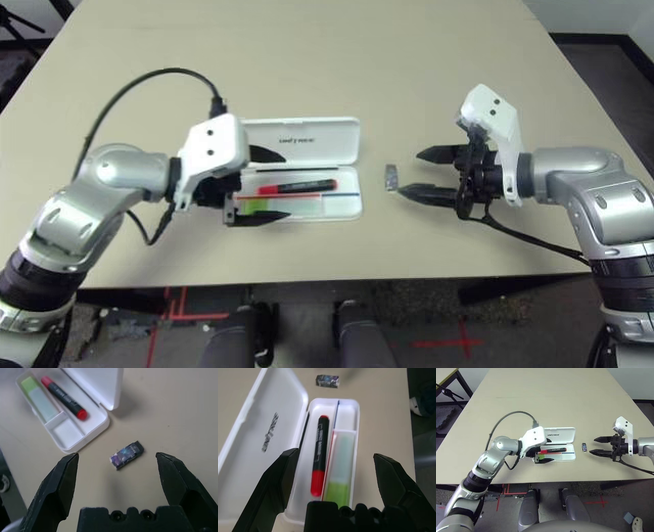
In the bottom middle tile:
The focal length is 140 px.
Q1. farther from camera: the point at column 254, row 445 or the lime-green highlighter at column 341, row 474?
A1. The lime-green highlighter at column 341, row 474

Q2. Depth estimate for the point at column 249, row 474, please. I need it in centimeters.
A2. About 14.2 centimeters

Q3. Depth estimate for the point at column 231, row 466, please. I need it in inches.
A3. About 5.0 inches

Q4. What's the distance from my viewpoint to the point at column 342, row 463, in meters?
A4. About 0.192 meters

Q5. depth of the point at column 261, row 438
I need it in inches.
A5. About 6.2 inches

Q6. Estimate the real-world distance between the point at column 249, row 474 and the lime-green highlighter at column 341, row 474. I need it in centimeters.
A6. About 11.1 centimeters

